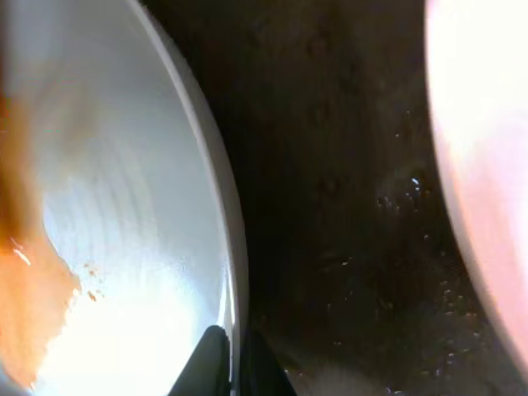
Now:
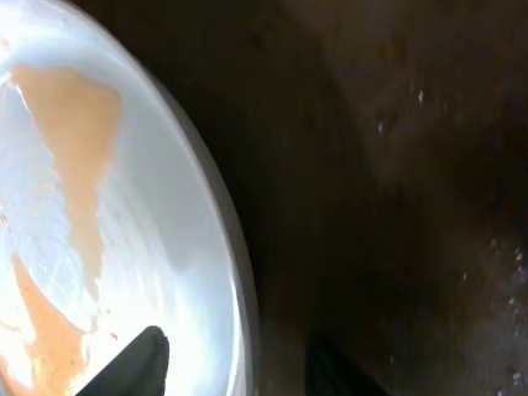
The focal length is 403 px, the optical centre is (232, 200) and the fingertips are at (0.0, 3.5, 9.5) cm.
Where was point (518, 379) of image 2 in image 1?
[452, 358]
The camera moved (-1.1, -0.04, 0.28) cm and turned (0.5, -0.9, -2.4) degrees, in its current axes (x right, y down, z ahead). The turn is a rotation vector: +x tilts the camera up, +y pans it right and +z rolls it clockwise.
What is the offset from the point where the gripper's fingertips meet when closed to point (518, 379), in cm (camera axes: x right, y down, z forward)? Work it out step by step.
In image 1: (452, 358)
Lens distortion: small
Corrected for the turn = (452, 358) rotated by (-0.5, 0.9, 2.4) degrees = (454, 373)
Disparity in x = 454 − 518 = -64 px
Pixels from centre = 454 − 232 = 222 px
Depth = (focal length × move right − pixels from centre × move ahead) ÷ disparity = (403 × (-1.1) − 222 × 0.28) ÷ (-64) = (-443.3 − 62.16) ÷ (-64) = -505.46 ÷ (-64) = 7.9 cm
Right of the camera = (x − centre x) × depth ÷ focal length = (518 − 232) × 7.9 ÷ 403 = 5.6 cm
Down from the camera = (y − centre y) × depth ÷ focal length = (379 − 200) × 7.9 ÷ 403 = 3.5 cm
Offset = (right, down, depth) − fingertips = (5.6, 3.5, 7.9) − (0.0, 3.5, 9.5) = (5.6, 0.0, -1.6) cm
Would the fingertips close on that exact spot? no
